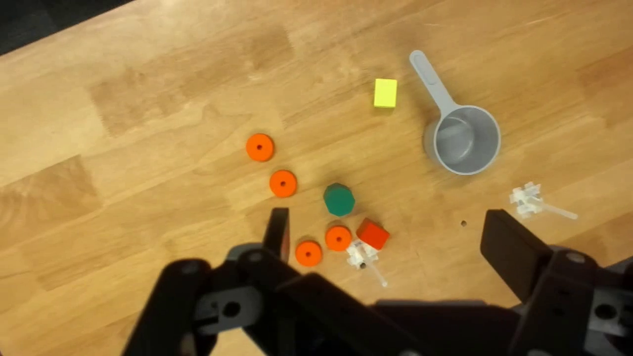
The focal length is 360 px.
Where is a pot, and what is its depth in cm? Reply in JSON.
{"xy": [481, 141], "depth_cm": 49.0}
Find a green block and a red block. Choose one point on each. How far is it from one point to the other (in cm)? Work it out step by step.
Green block: pixel (339, 200), depth ~ 47.1 cm
Red block: pixel (374, 234), depth ~ 48.6 cm
Difference in the image plane ~ 6.7 cm
Depth difference = 48.6 - 47.1 = 1.5 cm
Straight-line distance = sqrt(difference in the image plane**2 + depth difference**2) = sqrt(6.7**2 + 1.5**2) = 6.9 cm
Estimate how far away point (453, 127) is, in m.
0.507
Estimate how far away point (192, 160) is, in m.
0.493
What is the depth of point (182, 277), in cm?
10.3
